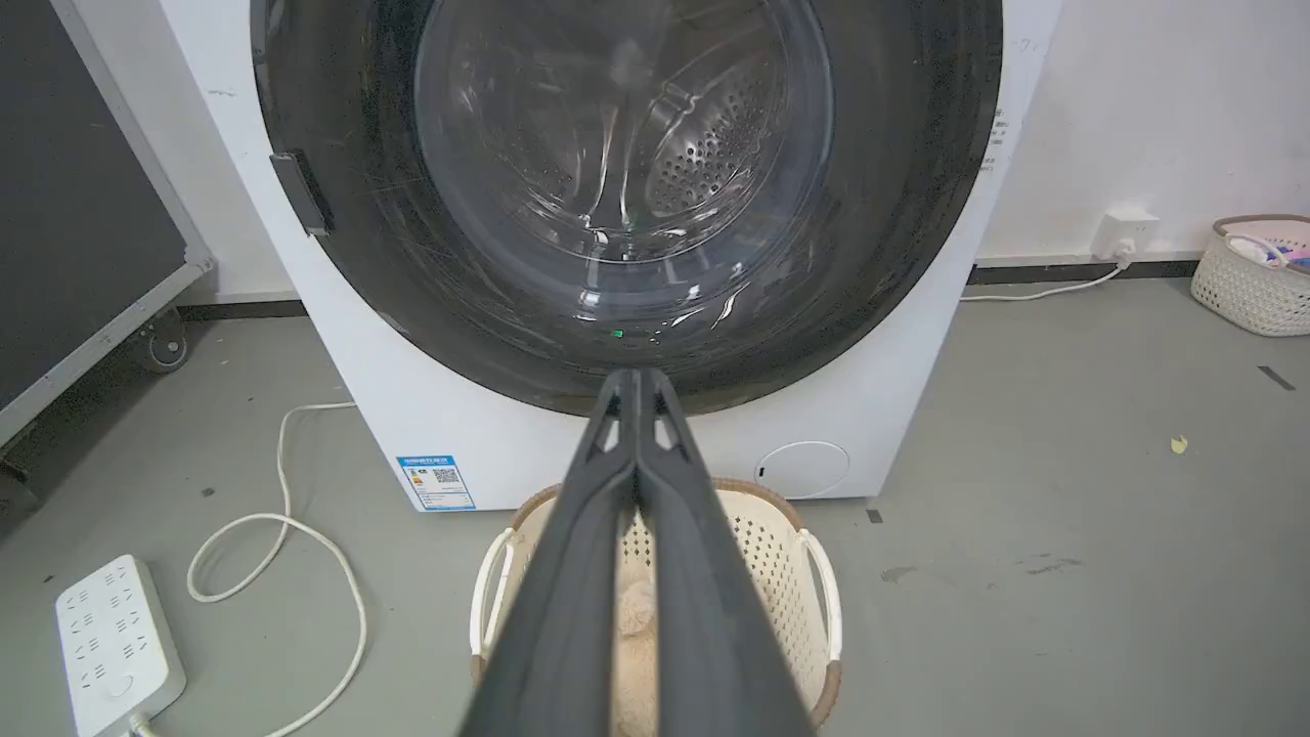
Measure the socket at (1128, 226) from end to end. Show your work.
Physical size ≈ 10.3 cm
Edge pixels: (1115, 258), (1136, 208)
Size in pixels = √((1136 - 1115)² + (258 - 208)²) = 54 px
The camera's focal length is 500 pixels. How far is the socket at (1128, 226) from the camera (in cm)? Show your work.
Depth = focal length × physical size / size in pixels = 500 × 10.3 / 54 = 95.4 cm
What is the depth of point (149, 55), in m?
0.811
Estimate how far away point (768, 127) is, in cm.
38.8
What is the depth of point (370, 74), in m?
0.333
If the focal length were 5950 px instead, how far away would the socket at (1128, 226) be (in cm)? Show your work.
Depth = focal length × physical size / size in pixels = 5950 × 10.3 / 54 = 1134.9 cm
